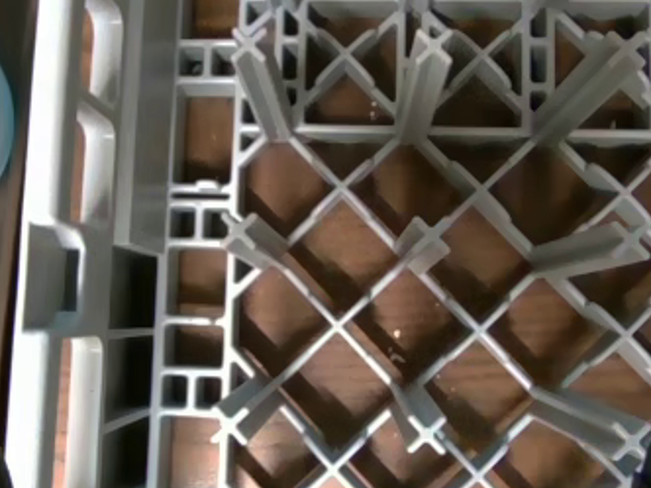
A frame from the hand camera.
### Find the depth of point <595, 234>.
roughly 19.0 cm

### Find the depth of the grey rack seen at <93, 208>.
roughly 20.6 cm

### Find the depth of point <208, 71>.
roughly 26.6 cm

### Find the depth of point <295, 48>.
roughly 26.5 cm

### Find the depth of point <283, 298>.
roughly 26.8 cm

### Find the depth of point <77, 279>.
roughly 19.3 cm

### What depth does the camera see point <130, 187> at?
roughly 22.2 cm

